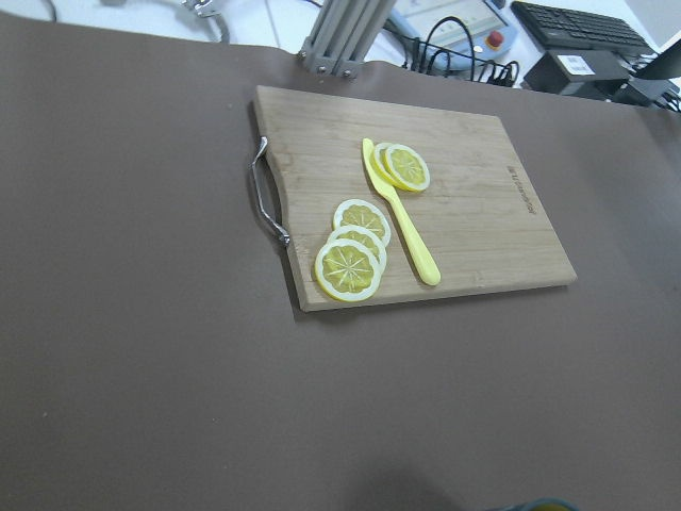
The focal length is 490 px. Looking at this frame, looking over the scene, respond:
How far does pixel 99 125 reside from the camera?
478 mm

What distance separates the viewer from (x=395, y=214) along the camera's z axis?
51.5cm

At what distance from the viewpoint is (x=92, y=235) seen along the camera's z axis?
43.7cm

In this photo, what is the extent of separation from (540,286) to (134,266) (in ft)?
1.43

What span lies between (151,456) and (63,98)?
1.133 feet

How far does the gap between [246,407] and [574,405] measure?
29.9 cm

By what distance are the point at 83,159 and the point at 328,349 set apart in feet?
0.94

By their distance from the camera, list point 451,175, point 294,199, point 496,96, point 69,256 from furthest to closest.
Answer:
point 496,96 > point 451,175 > point 294,199 > point 69,256

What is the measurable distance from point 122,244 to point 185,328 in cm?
10.2

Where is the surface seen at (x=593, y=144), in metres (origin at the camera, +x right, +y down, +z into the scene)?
(0.452, -0.205, 0.886)

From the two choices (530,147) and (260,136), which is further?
(530,147)

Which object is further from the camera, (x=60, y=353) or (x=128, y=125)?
(x=128, y=125)

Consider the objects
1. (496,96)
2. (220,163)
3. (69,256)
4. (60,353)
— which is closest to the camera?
(60,353)

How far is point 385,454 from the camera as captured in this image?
376 millimetres

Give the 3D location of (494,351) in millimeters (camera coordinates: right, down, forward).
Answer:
(149, 91, 483)

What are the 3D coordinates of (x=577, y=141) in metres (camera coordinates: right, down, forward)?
(0.414, -0.206, 0.866)

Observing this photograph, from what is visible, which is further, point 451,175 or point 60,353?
point 451,175

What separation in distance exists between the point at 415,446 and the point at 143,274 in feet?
0.90

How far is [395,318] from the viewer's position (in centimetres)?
48.0

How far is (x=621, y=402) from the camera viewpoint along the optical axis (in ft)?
1.55

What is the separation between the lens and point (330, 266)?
0.44m

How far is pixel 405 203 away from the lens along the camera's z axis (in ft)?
1.76

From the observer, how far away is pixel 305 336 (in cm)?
43.4
